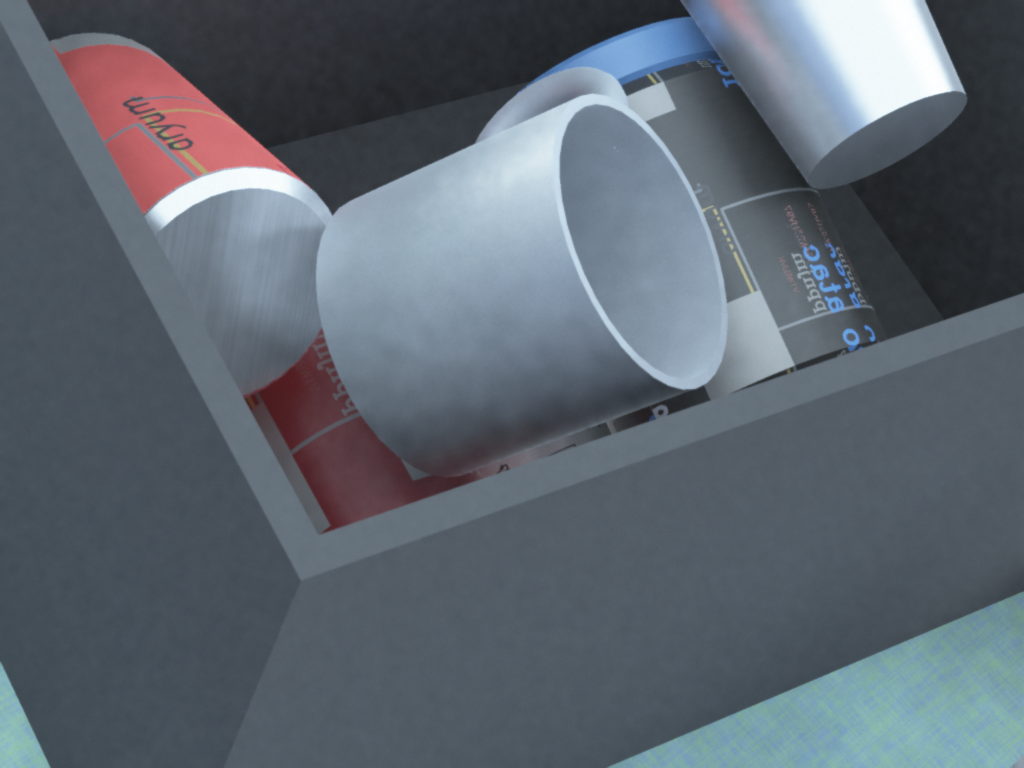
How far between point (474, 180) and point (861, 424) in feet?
0.403

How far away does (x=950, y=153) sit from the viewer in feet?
2.819

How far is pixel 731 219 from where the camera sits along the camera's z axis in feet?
2.306

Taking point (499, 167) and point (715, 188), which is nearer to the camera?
point (499, 167)

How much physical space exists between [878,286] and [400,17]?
0.676 feet

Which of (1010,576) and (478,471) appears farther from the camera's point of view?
(1010,576)

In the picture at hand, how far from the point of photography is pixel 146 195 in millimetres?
647

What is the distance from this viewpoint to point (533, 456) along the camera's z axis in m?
0.742

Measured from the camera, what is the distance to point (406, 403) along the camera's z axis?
0.649 m

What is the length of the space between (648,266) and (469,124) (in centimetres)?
20.1

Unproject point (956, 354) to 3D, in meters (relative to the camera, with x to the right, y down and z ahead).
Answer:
(0.108, -0.007, 0.588)

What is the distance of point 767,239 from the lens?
70.4 centimetres

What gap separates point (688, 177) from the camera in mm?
705

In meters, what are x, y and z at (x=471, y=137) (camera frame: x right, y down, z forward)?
(-0.015, -0.089, 0.874)

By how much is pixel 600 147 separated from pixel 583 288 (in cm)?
7.8

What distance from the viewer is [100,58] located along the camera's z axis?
708mm

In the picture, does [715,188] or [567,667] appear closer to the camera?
[567,667]
